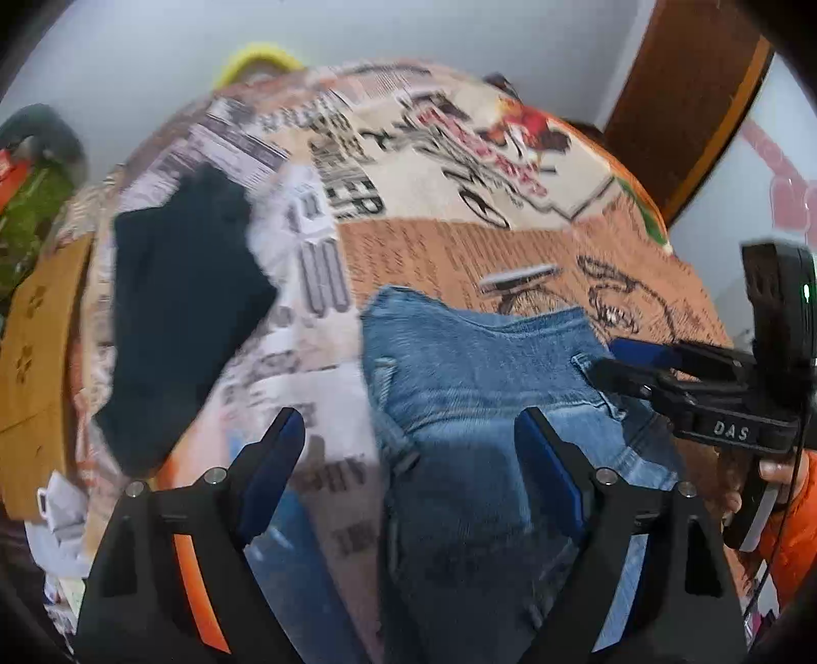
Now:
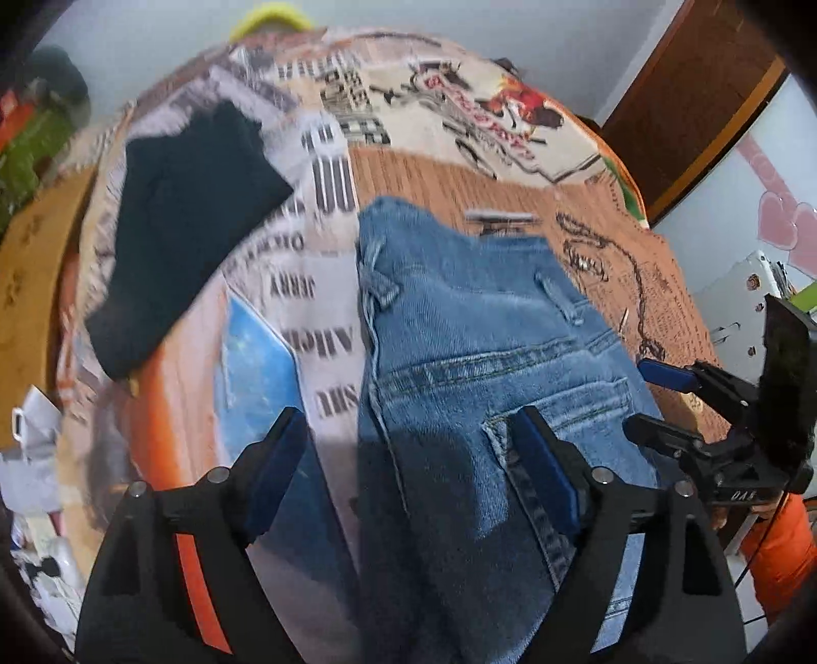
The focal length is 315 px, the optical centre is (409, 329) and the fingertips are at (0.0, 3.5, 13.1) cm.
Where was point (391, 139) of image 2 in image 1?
[385, 204]
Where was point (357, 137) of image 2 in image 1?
[346, 208]
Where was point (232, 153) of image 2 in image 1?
[214, 236]
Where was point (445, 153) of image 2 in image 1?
[448, 210]
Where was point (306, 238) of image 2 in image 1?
[299, 353]
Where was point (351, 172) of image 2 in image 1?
[342, 257]
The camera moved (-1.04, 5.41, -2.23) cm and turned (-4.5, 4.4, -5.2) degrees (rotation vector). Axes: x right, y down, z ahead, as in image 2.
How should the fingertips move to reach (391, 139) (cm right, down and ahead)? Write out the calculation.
Match in image 1: (385, 204)
Lens distortion: too large to triangulate
Depth ≈ 25.5 cm
Right of the camera ≈ -1.7 cm
Down from the camera ≈ -17.7 cm
Offset = (right, down, depth) − fingertips = (-1.7, -17.7, 25.5) − (0.0, 3.5, 13.1) = (-1.7, -21.2, 12.4) cm
Between the fingers? no
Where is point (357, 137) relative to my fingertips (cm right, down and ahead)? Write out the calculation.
Match in image 1: (346, 208)
Lens distortion: too large to triangulate
Depth ≈ 24.3 cm
Right of the camera ≈ -4.7 cm
Down from the camera ≈ -17.3 cm
Offset = (right, down, depth) − fingertips = (-4.7, -17.3, 24.3) − (0.0, 3.5, 13.1) = (-4.7, -20.8, 11.2) cm
Between the fingers? no
